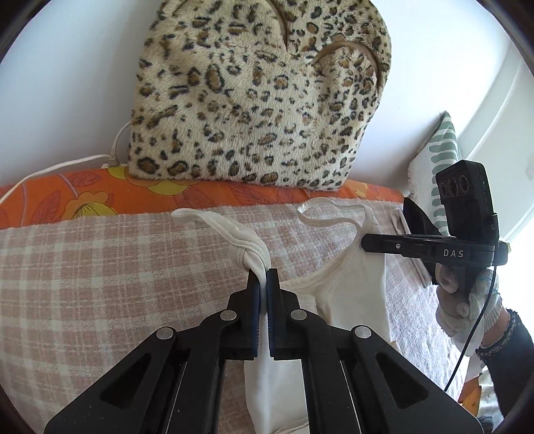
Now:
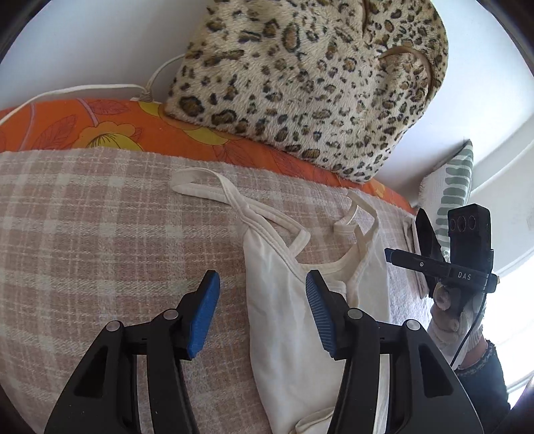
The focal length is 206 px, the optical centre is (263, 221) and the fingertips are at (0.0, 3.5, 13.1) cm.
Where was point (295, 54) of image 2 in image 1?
[223, 93]
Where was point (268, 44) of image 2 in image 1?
[196, 92]
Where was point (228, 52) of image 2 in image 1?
[164, 111]
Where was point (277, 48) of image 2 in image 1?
[205, 93]
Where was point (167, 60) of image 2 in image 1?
[121, 128]
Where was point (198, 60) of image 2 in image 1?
[141, 125]
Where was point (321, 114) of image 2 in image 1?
[266, 139]
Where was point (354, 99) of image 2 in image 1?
[298, 114]
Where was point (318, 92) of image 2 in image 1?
[256, 120]
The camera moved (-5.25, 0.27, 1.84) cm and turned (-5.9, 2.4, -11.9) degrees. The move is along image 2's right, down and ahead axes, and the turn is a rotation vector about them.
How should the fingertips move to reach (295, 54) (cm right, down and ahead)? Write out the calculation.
Same point in image 1: (223, 93)
Lens distortion: too large to triangulate
Depth by eye ≈ 15.7 cm
Right of the camera ≈ 3.3 cm
Down from the camera ≈ -17.0 cm
Offset = (right, down, depth) - fingertips = (3.3, -17.0, 15.7) - (0.0, 3.5, 13.1) = (3.3, -20.5, 2.6) cm
Would the fingertips close on that exact spot? no
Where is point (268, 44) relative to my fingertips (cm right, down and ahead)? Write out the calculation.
Same point in image 1: (196, 92)
Lens distortion: too large to triangulate
Depth by eye ≈ 14.6 cm
Right of the camera ≈ 0.5 cm
Down from the camera ≈ -17.3 cm
Offset = (right, down, depth) - fingertips = (0.5, -17.3, 14.6) - (0.0, 3.5, 13.1) = (0.5, -20.8, 1.5) cm
Would the fingertips close on that exact spot? no
